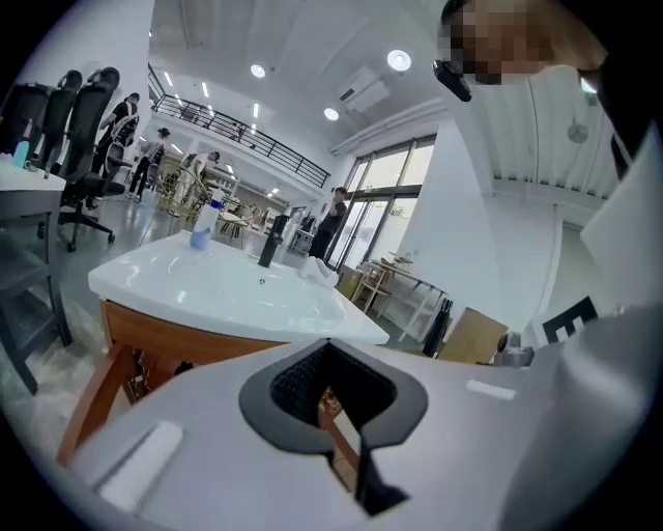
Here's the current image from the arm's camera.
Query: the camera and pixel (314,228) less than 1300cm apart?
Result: Yes.
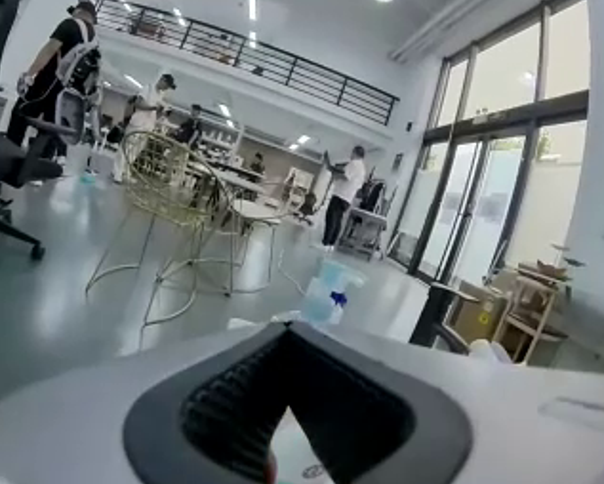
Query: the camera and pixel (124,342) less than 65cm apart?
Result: No.
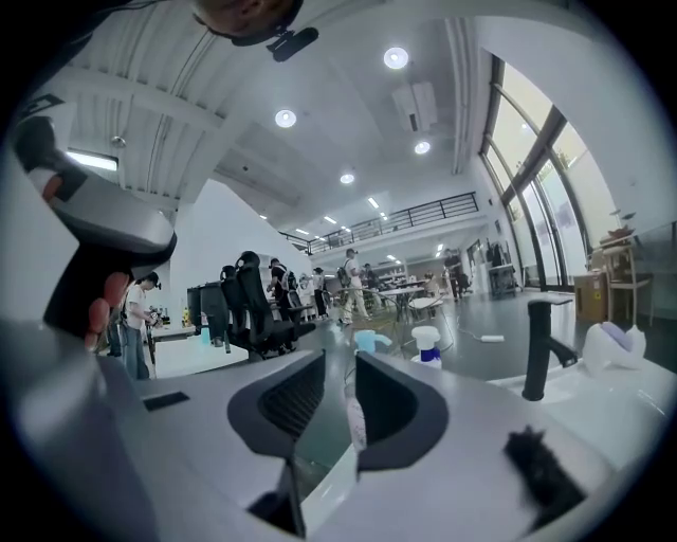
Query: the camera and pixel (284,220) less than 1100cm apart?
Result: Yes.
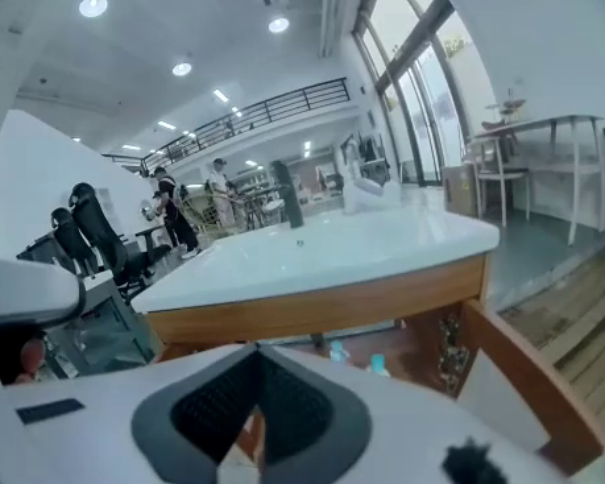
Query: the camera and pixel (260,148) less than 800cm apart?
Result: Yes.
